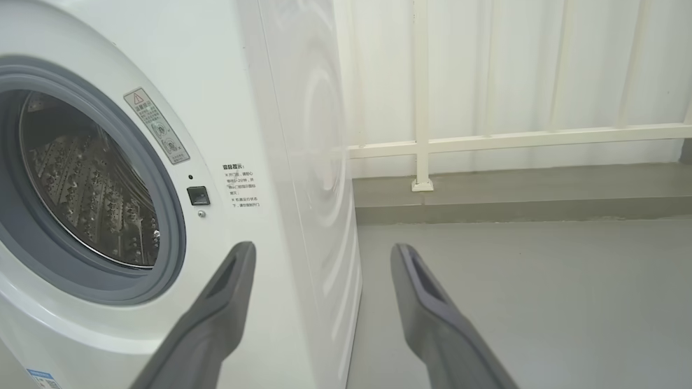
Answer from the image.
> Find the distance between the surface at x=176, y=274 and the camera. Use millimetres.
Approx. 432 millimetres.
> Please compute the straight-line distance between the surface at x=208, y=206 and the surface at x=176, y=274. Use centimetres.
Approx. 12.9 centimetres.
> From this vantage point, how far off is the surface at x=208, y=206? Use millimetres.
Approx. 375 millimetres.
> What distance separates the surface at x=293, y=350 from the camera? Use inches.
Approx. 16.6 inches.
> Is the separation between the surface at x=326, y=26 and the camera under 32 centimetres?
No.
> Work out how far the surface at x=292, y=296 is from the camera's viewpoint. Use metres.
Approx. 0.385 metres.
